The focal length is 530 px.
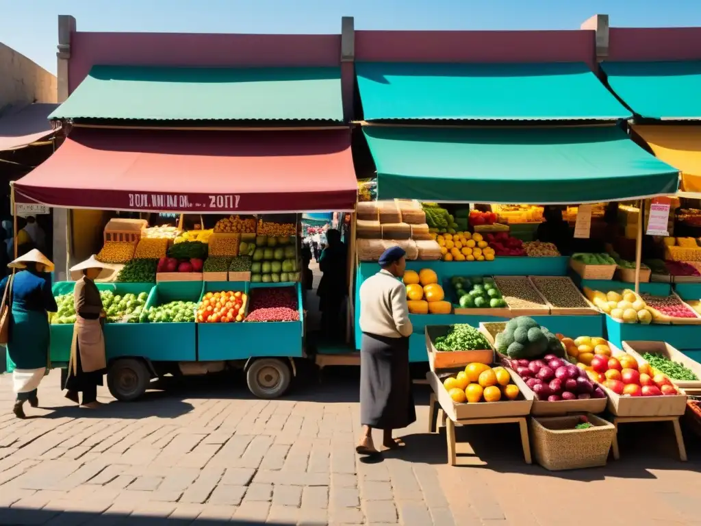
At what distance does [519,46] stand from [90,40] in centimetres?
795

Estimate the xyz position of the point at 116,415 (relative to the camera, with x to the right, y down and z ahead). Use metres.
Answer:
(-2.76, 1.79, 6.29)

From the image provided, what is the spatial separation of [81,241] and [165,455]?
19.7 feet

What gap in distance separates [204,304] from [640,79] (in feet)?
27.8

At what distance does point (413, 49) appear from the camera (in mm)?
9969

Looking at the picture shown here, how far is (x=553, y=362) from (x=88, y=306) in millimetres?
5367

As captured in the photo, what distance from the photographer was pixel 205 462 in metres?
4.82

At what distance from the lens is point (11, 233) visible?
492 inches

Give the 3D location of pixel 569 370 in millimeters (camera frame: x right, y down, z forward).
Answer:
(2142, 1046, 5219)

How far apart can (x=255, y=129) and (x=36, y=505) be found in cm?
636

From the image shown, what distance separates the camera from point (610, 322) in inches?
289

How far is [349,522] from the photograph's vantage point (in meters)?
3.89

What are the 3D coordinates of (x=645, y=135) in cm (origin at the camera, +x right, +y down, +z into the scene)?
(489, -212, 888)

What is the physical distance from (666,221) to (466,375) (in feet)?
15.4

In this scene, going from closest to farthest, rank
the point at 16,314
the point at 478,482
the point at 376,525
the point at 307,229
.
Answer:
the point at 376,525, the point at 478,482, the point at 16,314, the point at 307,229

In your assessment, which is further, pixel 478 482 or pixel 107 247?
pixel 107 247

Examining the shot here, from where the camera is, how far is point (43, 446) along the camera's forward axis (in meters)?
5.18

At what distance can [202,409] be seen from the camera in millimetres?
6586

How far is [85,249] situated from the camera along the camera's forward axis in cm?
975

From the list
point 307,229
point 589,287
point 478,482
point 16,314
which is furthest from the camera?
point 307,229

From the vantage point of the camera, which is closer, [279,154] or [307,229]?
[279,154]

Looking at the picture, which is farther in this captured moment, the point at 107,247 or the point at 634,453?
the point at 107,247

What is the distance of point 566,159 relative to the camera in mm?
7930
